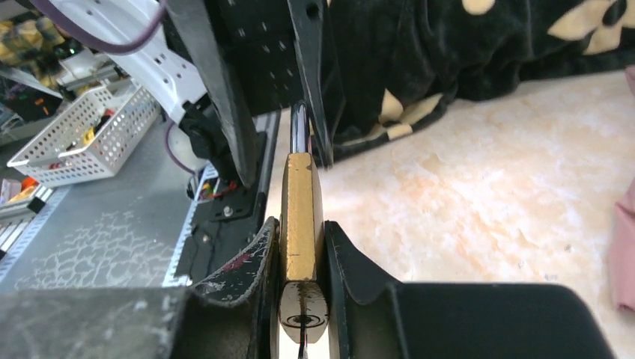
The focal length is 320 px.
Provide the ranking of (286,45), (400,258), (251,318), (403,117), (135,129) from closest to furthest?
(251,318) < (286,45) < (400,258) < (403,117) < (135,129)

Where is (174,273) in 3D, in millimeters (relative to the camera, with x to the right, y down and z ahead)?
(-194, 124, 435)

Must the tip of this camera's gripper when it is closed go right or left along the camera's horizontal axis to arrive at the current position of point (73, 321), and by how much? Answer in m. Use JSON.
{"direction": "left", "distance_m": 0.020}

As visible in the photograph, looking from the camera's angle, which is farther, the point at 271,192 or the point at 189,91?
the point at 271,192

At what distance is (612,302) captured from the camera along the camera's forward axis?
270mm

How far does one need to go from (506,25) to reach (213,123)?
0.398 metres

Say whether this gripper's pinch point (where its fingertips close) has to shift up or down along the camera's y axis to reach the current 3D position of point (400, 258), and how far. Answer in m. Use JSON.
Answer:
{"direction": "down", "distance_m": 0.065}

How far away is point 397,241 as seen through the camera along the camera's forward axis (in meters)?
0.374

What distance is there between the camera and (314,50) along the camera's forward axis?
16.6 cm

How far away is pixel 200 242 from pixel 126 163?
1.168ft

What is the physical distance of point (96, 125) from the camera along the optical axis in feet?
2.594

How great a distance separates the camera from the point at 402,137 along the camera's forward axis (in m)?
0.490

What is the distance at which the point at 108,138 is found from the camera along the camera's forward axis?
2.124 feet

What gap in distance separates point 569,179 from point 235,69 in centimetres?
37.6

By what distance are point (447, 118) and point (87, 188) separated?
0.704 metres

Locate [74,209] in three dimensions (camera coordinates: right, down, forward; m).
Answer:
(-0.474, 0.053, 0.624)

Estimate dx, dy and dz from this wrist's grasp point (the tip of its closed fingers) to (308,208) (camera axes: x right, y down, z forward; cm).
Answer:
(0.1, -1.2, -4.6)

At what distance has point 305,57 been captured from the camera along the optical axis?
0.541ft

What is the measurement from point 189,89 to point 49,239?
0.420 metres

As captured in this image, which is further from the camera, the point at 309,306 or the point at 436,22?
the point at 436,22

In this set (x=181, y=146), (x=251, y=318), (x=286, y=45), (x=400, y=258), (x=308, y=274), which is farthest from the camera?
(x=181, y=146)

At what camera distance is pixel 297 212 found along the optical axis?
0.102m

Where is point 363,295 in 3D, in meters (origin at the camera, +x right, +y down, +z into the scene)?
(0.010, 0.024, 0.069)

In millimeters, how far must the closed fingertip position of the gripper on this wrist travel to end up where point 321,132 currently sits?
47

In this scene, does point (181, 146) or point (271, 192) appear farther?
point (181, 146)

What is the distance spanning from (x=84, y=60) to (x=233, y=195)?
3.589ft

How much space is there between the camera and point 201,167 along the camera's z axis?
1.935ft
